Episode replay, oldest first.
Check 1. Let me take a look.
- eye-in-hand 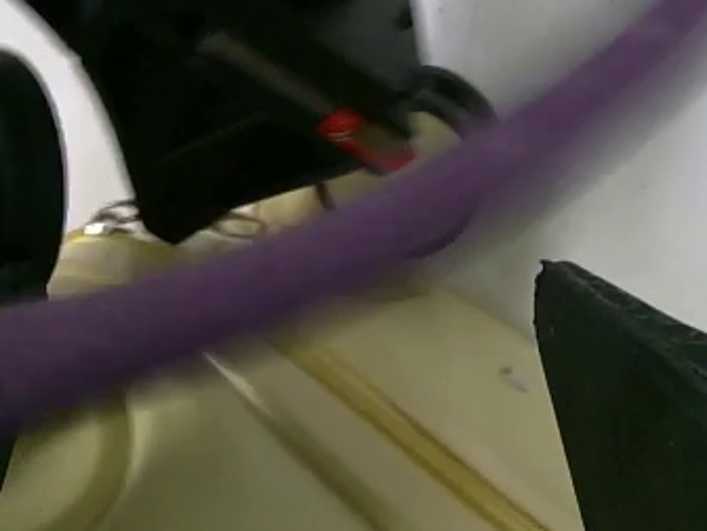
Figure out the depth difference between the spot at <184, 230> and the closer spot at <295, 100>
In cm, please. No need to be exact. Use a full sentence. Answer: The spot at <184, 230> is more remote from the camera than the spot at <295, 100> by 6 centimeters.
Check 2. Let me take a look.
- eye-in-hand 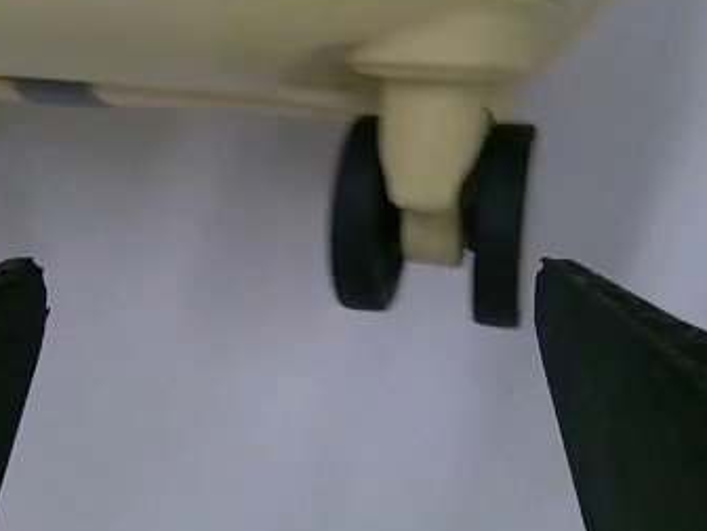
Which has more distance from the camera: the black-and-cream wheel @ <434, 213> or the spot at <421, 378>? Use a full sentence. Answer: Of the spot at <421, 378> and the black-and-cream wheel @ <434, 213>, the one with the larger depth is the spot at <421, 378>.
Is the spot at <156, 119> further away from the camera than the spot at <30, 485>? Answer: no
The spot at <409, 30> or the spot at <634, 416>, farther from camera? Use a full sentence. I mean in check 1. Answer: Between the spot at <634, 416> and the spot at <409, 30>, the one that lies farther from the camera is the spot at <409, 30>.
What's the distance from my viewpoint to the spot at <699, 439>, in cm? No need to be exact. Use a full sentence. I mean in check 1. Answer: The camera is separated from the spot at <699, 439> by 9 centimeters.
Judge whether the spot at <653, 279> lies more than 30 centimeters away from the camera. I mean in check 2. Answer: yes
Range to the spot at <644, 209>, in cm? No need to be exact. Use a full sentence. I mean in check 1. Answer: The range from the camera to the spot at <644, 209> is 27 centimeters.
